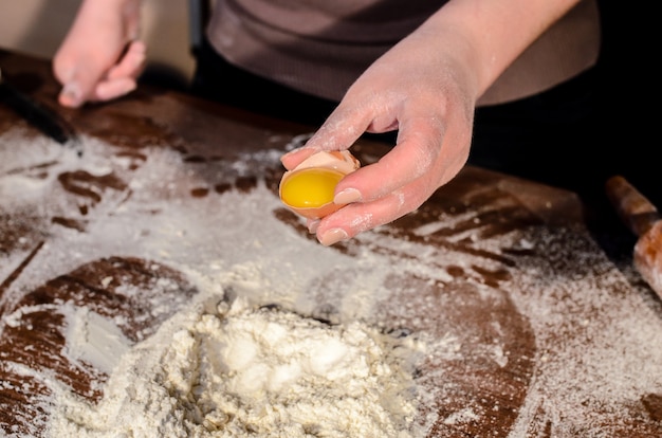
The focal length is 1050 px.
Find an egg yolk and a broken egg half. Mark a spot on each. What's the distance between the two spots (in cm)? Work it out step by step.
Egg yolk: pixel (310, 187), depth ≈ 58.1 cm
Broken egg half: pixel (316, 183), depth ≈ 58.1 cm
Gap in the image plane ≈ 0.4 cm
Depth gap = 58.1 - 58.1 = 0.0 cm
Total distance = √(gap in the image plane² + depth gap²) = √(0.4² + 0.0²) = 0.4 cm
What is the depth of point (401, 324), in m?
0.640
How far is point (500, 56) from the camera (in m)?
0.669
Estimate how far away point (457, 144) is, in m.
0.618
